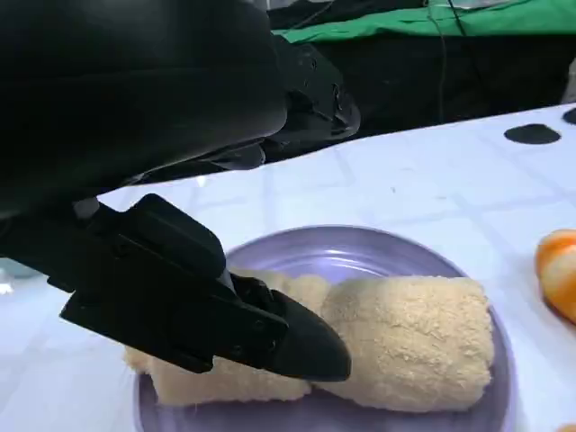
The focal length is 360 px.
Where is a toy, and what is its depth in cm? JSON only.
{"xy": [558, 275], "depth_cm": 20.2}
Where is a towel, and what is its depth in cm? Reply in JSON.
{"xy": [405, 343], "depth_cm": 14.9}
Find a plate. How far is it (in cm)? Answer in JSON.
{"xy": [361, 247], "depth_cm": 27.1}
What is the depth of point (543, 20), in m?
0.621
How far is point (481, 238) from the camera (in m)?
0.273
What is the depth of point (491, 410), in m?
0.155
